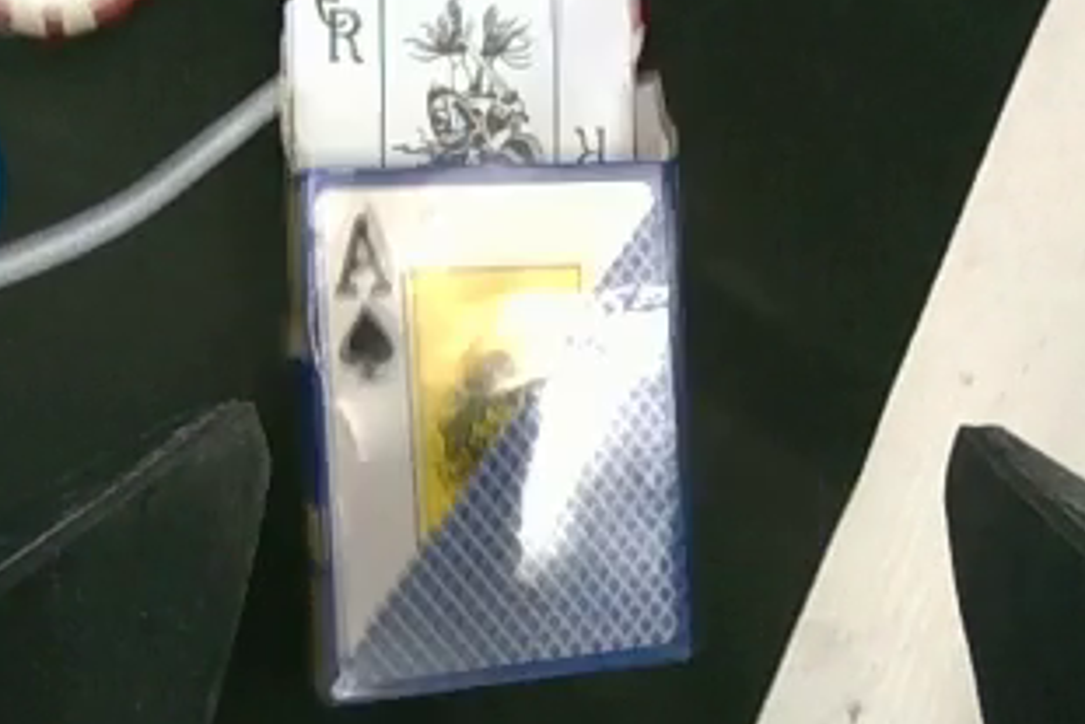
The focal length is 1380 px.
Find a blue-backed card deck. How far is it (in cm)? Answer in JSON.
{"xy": [491, 306], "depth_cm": 24.1}
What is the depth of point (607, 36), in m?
0.269
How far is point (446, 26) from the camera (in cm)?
25.5
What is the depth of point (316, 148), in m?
0.243
